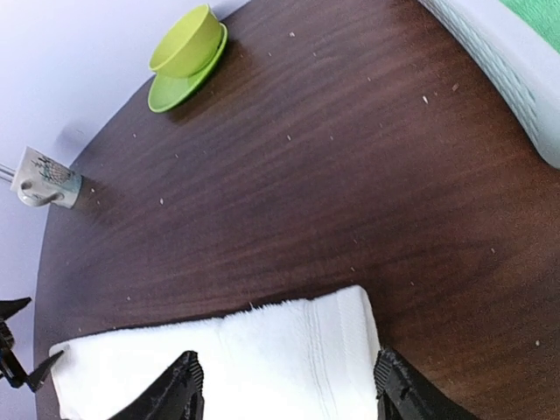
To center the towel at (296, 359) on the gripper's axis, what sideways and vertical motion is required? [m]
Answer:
You'd move 0.005 m to the right and 0.049 m down.
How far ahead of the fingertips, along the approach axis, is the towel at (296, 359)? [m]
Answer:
Roughly 0.041 m.
